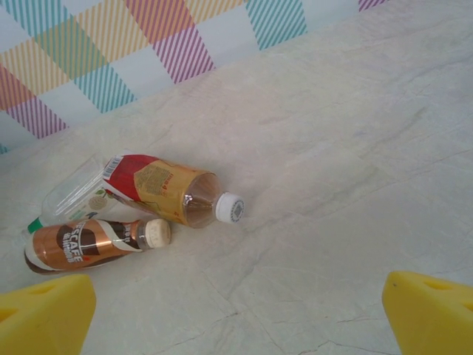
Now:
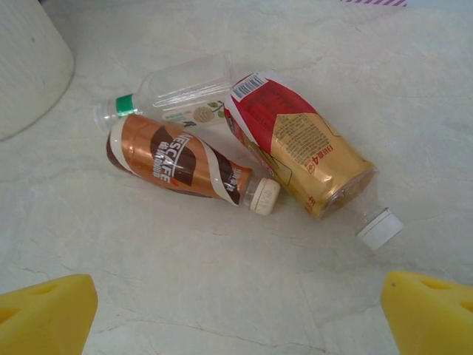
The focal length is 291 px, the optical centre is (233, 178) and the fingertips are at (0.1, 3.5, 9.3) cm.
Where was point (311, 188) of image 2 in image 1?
[171, 206]
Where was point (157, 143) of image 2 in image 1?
[61, 237]
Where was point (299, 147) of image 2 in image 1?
[153, 185]
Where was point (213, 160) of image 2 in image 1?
[108, 227]
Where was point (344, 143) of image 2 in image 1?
[179, 167]
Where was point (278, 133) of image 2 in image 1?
[138, 184]
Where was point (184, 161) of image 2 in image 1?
[86, 239]
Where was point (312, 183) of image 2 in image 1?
[170, 203]
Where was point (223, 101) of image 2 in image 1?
[103, 185]
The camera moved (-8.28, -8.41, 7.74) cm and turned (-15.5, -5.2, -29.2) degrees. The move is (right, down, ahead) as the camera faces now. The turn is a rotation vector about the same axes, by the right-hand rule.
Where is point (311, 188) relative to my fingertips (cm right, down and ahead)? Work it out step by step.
In image 1: (171, 206)
Lens distortion: small
With the camera's turn undone = (171, 206) rotated by (15.5, 5.2, 29.2) degrees = (210, 102)
Disparity in x = 210 - 311 = -101 px
Pixels from centre = 210 - 233 = -23 px
Depth = (focal length * move right - pixels from centre * move ahead) / disparity = (291 * (-8.28) - (-23) * 7.74) / (-101) = (-2409.48 - (-178.02)) / (-101) = -2231.46 / (-101) = 22.1 cm
Right of the camera = (x - centre x) * depth / focal length = (311 - 233) * 22.1 / 291 = 5.9 cm
Down from the camera = (y - centre y) * depth / focal length = (188 - 178) * 22.1 / 291 = 0.8 cm
Offset = (right, down, depth) - fingertips = (5.9, 0.8, 22.1) - (0.1, 3.5, 9.3) = (5.8, -2.7, 12.8) cm
Between the fingers? no
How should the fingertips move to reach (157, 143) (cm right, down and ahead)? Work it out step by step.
In image 1: (61, 237)
Lens distortion: small
With the camera's turn undone = (61, 237) rotated by (15.5, 5.2, 29.2) degrees = (104, 78)
Disparity in y = 78 - 143 = -65 px
Pixels from centre = 78 - 178 = -100 px
Depth = (focal length * move down - pixels from centre * move ahead) / disparity = (291 * (-8.41) - (-100) * 7.74) / (-65) = (-2447.31 - (-774)) / (-65) = -1673.31 / (-65) = 25.7 cm
Right of the camera = (x - centre x) * depth / focal length = (157 - 233) * 25.7 / 291 = -6.7 cm
Down from the camera = (y - centre y) * depth / focal length = (143 - 178) * 25.7 / 291 = -3.1 cm
Offset = (right, down, depth) - fingertips = (-6.7, -3.1, 25.7) - (0.1, 3.5, 9.3) = (-6.8, -6.6, 16.4) cm
Between the fingers? no
